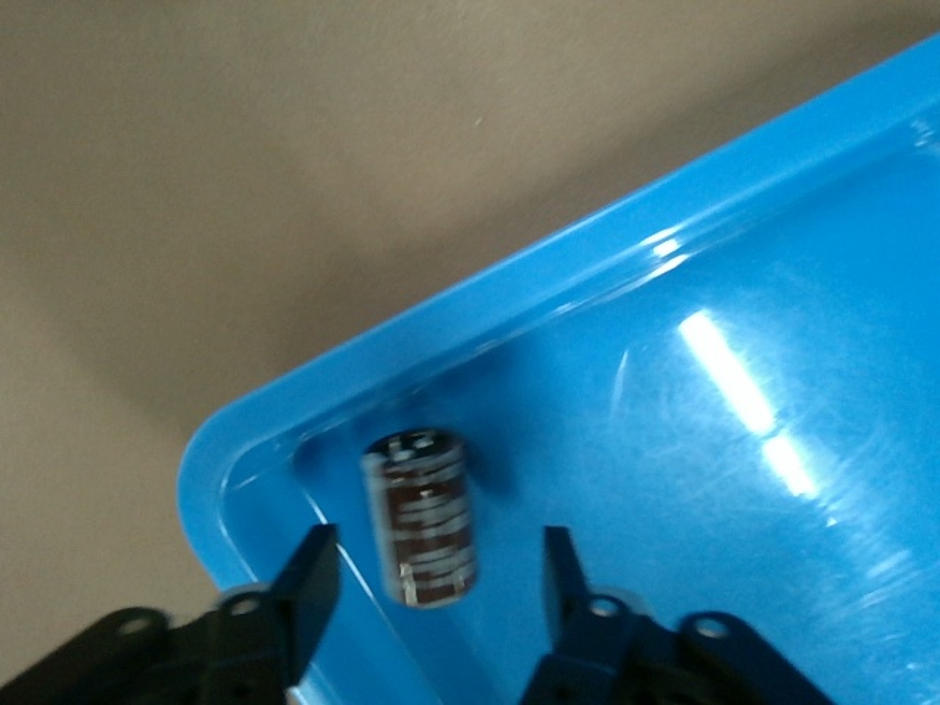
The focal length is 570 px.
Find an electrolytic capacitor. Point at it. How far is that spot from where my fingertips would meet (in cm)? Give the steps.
Where the fingertips would meet: at (438, 574), depth ≈ 16.4 cm
Electrolytic capacitor: at (413, 469), depth ≈ 16.0 cm
Forward = object depth - fingertip depth = 16.0 - 16.4 = -0.4 cm
Right of the fingertips ≈ -0.7 cm
Down from the fingertips ≈ -3.1 cm
Straight-line distance = √(forward² + right² + down²) = √((-0.4)² + (-0.7)² + (-3.1)²) = 3.2 cm
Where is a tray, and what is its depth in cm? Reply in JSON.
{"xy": [693, 381], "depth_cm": 16.9}
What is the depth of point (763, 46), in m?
0.149
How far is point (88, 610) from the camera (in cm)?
21.2
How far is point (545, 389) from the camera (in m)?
0.173
